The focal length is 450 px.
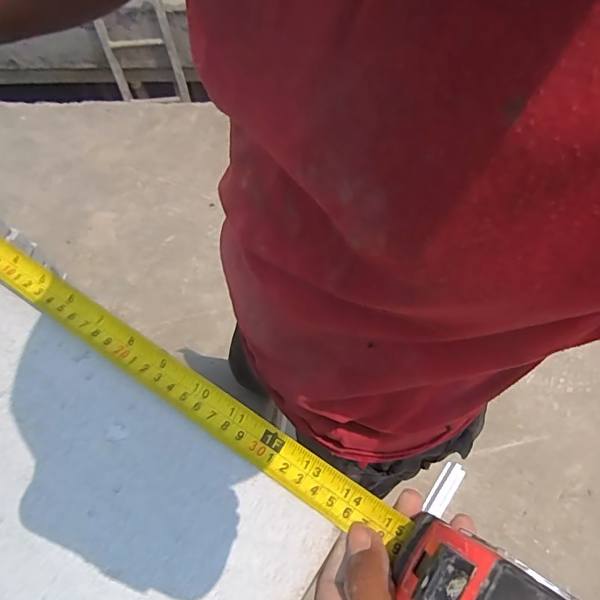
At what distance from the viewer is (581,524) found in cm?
107.8

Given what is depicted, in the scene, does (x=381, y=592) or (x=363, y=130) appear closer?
(x=363, y=130)

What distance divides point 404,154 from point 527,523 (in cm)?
126.0

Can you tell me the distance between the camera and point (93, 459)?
0.243 metres

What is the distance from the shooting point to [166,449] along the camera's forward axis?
244 millimetres

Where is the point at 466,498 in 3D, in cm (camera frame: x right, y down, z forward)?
(44.0, 52.5, 112.9)

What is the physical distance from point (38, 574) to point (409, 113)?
256 millimetres

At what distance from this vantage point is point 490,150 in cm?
12.5

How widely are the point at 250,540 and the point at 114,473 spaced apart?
0.081 metres

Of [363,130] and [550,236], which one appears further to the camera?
[363,130]

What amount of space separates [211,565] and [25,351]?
0.172 meters

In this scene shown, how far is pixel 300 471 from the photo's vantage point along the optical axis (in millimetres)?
231

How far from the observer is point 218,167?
6.189 feet

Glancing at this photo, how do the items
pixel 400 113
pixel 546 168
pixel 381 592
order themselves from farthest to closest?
1. pixel 381 592
2. pixel 400 113
3. pixel 546 168

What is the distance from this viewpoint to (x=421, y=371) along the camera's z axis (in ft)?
0.867

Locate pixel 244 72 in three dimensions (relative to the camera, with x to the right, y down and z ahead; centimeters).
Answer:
(-2.3, -9.5, 20.2)

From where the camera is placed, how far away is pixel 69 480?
0.778ft

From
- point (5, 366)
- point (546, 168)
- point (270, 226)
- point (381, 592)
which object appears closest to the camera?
point (546, 168)

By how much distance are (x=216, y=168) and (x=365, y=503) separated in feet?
5.968

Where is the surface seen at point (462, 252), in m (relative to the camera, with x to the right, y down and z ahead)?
(0.054, -0.015, 0.149)

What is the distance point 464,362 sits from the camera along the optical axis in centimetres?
24.7

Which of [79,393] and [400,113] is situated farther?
[79,393]

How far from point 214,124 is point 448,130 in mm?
2092
